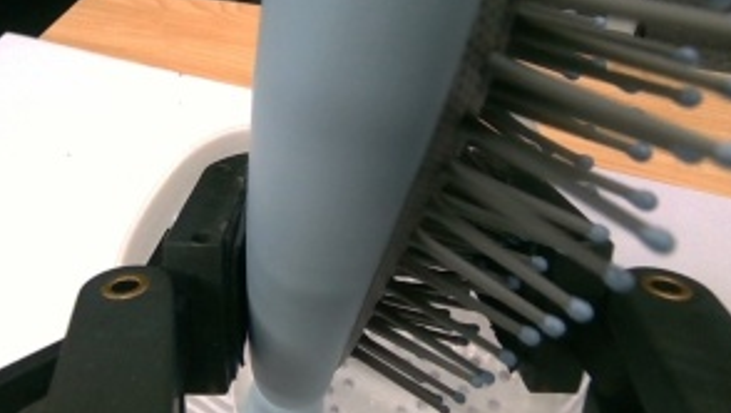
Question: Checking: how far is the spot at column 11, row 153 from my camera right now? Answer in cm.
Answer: 33.0cm

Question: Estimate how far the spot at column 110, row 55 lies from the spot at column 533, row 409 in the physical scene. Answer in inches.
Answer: 15.0in

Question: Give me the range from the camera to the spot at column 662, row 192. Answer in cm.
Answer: 24.9cm

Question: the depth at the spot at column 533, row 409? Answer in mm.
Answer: 202mm

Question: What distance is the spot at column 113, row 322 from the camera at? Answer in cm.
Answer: 6.4cm

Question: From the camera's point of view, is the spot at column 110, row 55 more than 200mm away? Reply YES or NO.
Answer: YES

